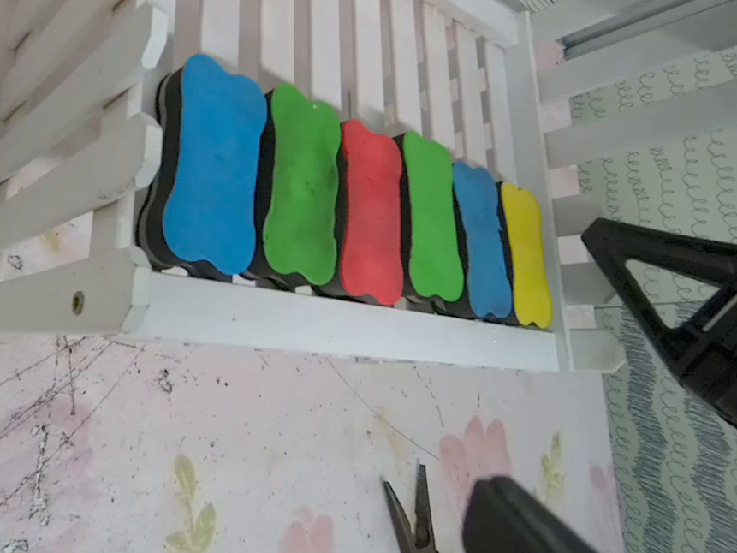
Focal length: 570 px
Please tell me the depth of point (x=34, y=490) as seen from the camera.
26.9 cm

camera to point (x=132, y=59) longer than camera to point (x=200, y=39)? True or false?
false

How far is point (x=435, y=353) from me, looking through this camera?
28.9 cm

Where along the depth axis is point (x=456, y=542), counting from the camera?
52.7 cm

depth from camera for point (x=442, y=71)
34.5 cm

